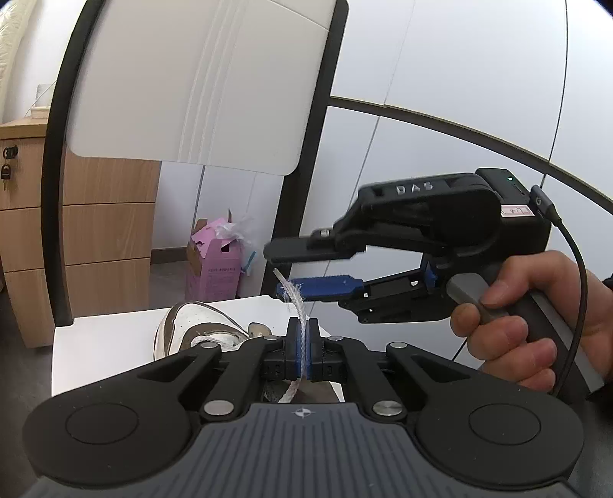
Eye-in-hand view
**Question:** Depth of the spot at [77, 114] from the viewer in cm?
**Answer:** 18.8

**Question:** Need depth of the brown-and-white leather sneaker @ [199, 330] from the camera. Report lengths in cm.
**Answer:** 22.3

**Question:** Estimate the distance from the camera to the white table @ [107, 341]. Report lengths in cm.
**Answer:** 24.8

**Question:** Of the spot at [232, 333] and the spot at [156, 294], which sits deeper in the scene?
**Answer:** spot at [156, 294]

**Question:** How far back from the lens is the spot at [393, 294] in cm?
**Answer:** 19.3

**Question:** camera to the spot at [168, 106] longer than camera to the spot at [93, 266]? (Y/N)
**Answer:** N.

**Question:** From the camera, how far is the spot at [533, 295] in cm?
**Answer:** 12.7

